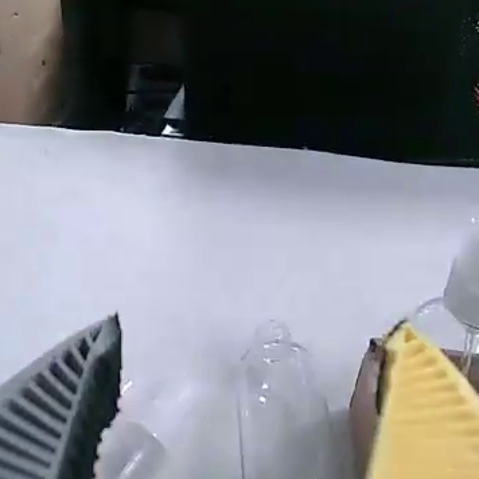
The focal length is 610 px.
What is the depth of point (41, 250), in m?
0.336
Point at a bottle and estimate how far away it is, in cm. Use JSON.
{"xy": [293, 474], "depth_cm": 26.0}
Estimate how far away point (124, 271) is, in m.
0.330
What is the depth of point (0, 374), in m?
0.282
